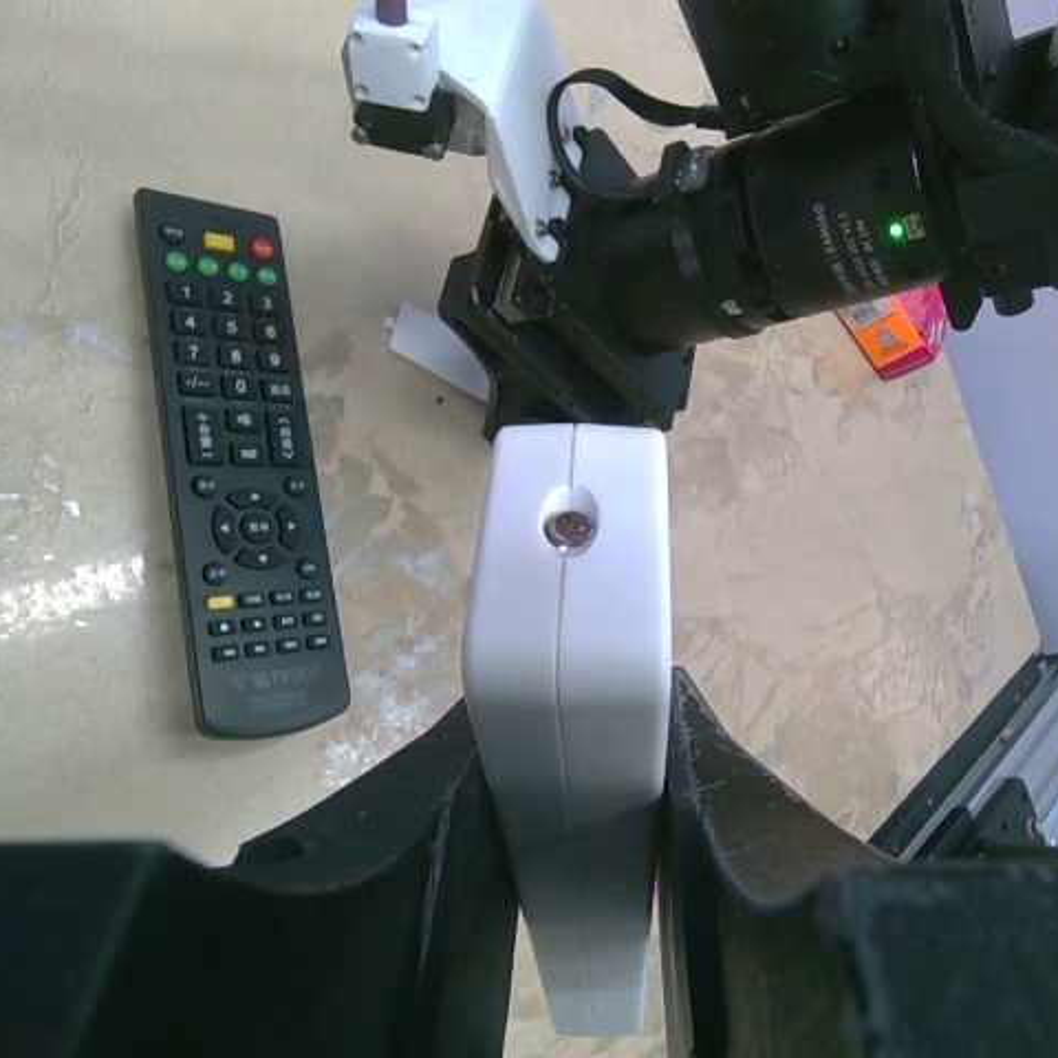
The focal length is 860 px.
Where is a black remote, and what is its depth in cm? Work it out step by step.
Pixel: (241, 474)
Edge pixels: (209, 204), (276, 735)
Span in the image = √((276 - 209)² + (735 - 204)²) = 535 px
Physical span ≈ 18.3 cm
Depth = focal length × physical span / span in the image = 860 × 18.3 / 535 = 29.4 cm
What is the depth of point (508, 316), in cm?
26.2
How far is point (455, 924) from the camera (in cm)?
7.8
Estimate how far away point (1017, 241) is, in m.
0.205
